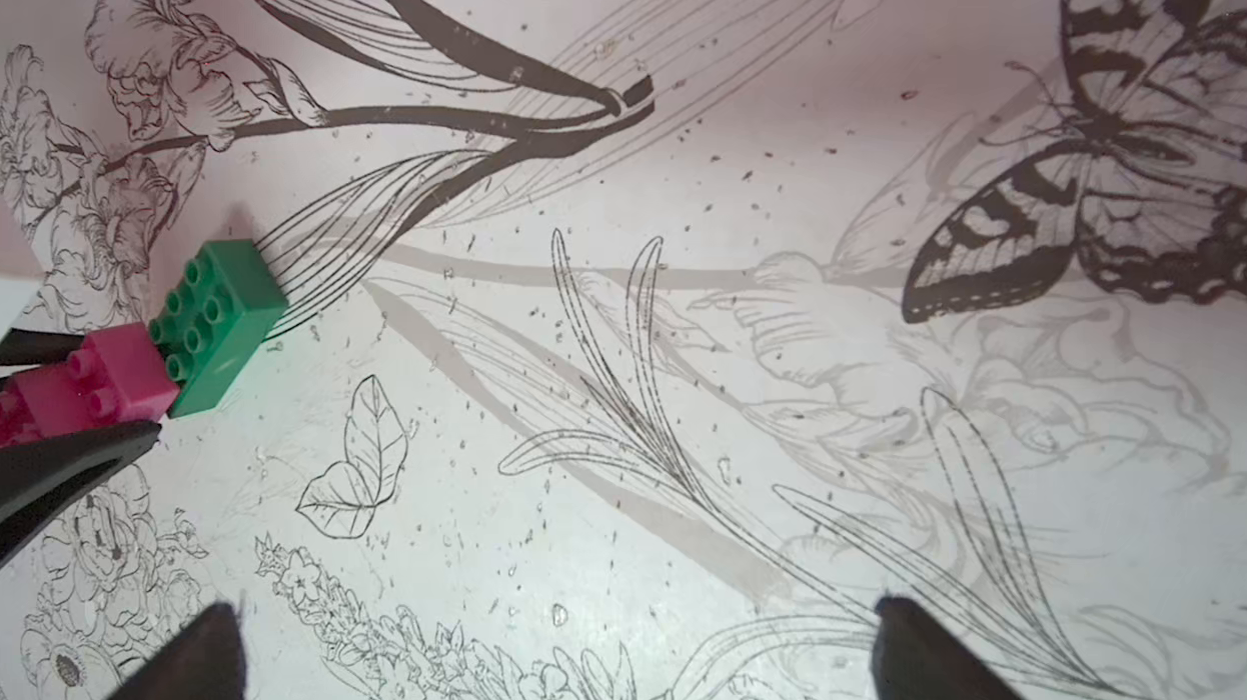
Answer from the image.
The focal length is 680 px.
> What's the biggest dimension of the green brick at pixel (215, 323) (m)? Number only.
0.054
